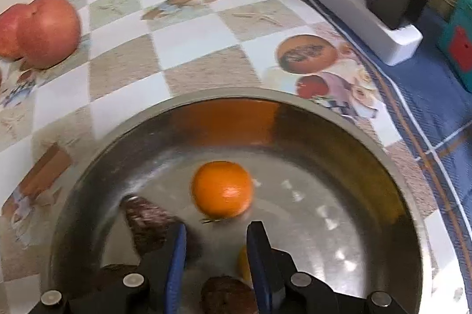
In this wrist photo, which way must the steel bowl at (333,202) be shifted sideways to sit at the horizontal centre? left
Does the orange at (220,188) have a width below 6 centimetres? yes
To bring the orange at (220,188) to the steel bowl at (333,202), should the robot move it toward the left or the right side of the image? right
